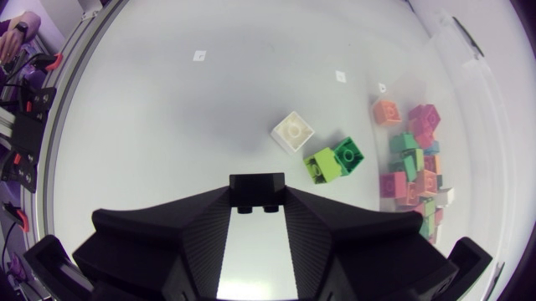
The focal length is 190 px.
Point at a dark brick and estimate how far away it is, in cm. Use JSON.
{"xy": [258, 191], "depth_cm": 10.0}
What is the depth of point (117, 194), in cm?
16.8
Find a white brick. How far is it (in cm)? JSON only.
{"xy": [292, 131], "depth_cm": 19.1}
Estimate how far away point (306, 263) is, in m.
0.062
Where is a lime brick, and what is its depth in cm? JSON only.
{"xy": [325, 165], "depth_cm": 17.6}
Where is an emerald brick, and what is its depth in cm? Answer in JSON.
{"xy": [350, 155], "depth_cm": 19.6}
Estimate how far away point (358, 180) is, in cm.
21.0
